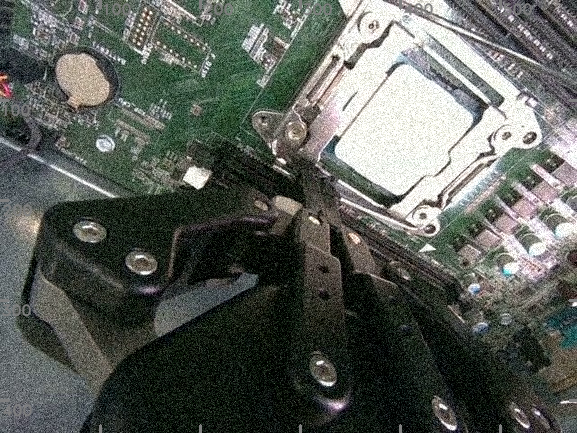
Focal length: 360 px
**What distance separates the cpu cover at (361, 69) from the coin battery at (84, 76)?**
4.0 in.

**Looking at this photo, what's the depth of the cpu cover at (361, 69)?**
5.0 in.

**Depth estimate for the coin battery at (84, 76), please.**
5.2 in.

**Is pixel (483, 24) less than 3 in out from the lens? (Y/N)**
N.

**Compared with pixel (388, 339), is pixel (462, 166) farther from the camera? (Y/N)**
Y.

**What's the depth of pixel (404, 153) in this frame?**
5.6 in.

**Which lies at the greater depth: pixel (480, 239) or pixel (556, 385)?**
Pixel (556, 385).

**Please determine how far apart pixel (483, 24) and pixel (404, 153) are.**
2.0 in.

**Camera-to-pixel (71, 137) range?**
6.0 in.

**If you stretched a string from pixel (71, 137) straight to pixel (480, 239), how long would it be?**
7.4 in.

